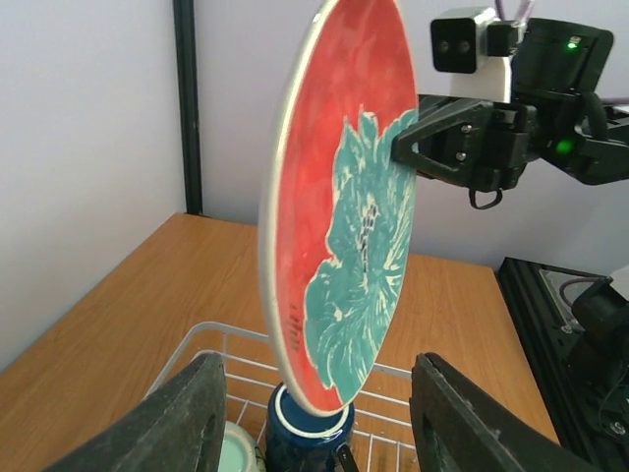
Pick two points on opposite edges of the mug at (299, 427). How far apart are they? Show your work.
Real size: about 7.8 cm
Edge pixels: (266, 427), (351, 427)
Size in the image = 351 - 266 = 85 px
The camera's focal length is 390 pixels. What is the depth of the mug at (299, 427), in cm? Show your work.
Distance = focal length * real size / size in the image = 390 * 7.8 / 85 = 35.8 cm
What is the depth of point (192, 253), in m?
0.741
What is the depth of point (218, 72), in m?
0.783
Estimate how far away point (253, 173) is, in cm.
87.2
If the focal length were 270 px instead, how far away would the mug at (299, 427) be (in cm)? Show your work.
Distance = focal length * real size / size in the image = 270 * 7.8 / 85 = 24.8 cm
